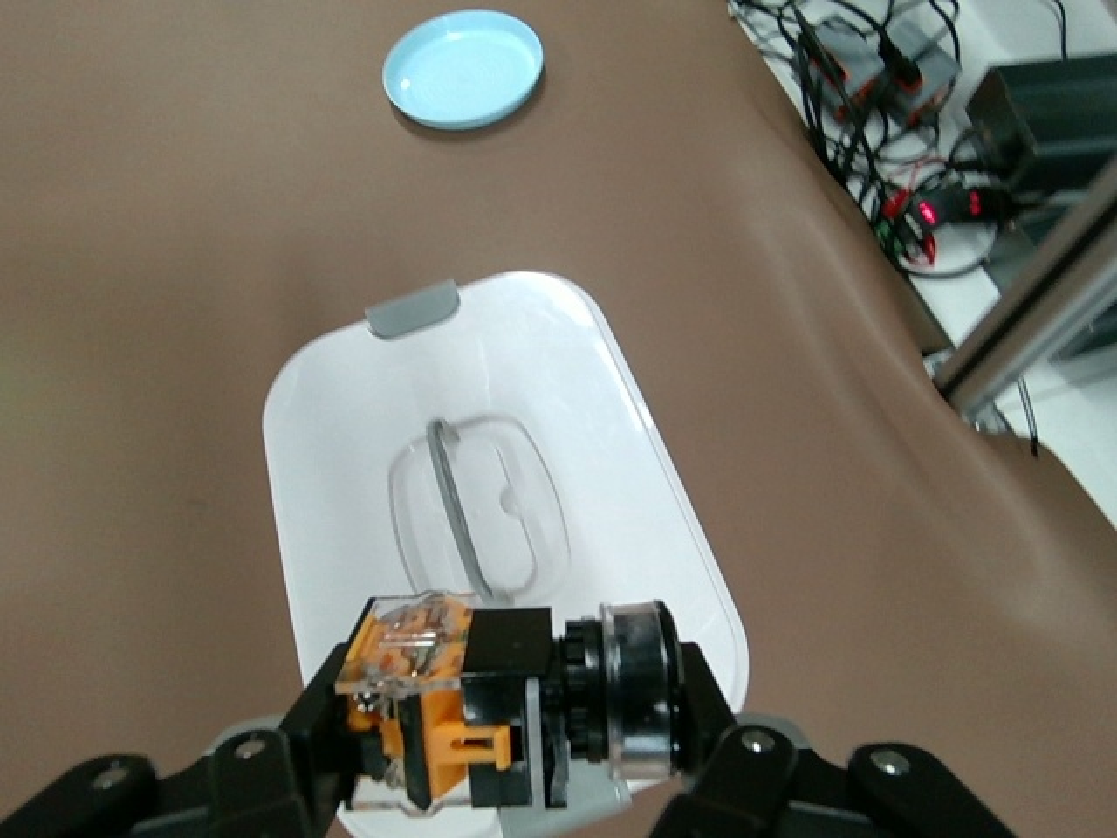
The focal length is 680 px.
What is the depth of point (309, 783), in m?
0.117
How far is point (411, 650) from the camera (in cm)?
13.1
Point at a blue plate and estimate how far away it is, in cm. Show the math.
Pixel: (463, 68)
Edges: (383, 70), (540, 70)
Size in pixels = 540 - 383 = 157 px
Physical size ≈ 18.9 cm
Depth = focal length × physical size / size in pixels = 680 × 18.9 / 157 = 81.9 cm
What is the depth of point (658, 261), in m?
0.660
